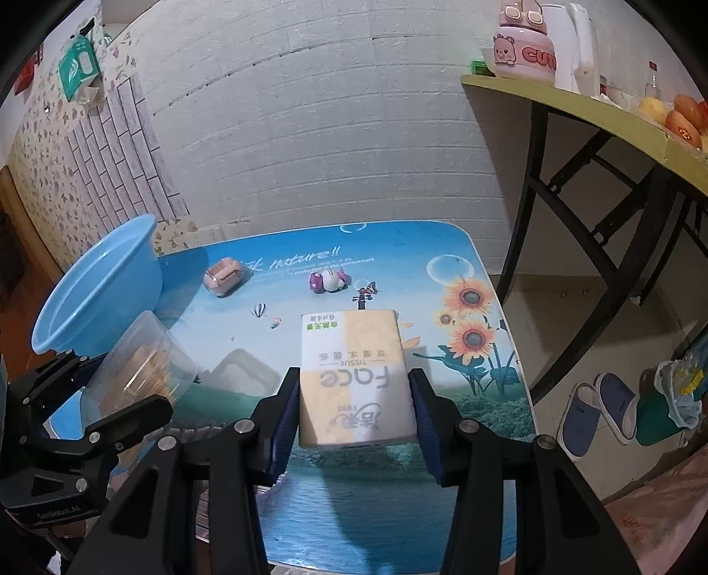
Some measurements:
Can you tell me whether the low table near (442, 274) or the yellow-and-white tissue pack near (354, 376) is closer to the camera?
yellow-and-white tissue pack
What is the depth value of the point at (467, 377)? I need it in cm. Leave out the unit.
18.0
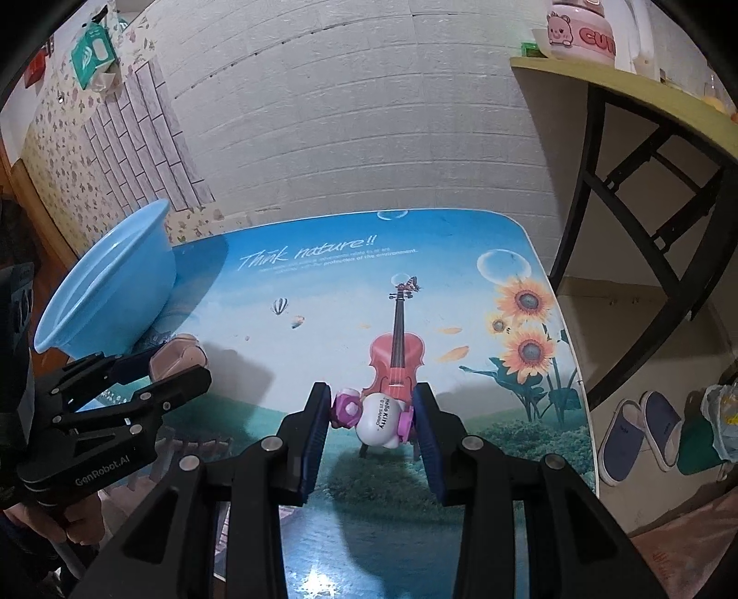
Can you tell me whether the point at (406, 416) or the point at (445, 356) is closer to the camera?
point at (406, 416)
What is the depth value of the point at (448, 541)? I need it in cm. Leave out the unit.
10.3
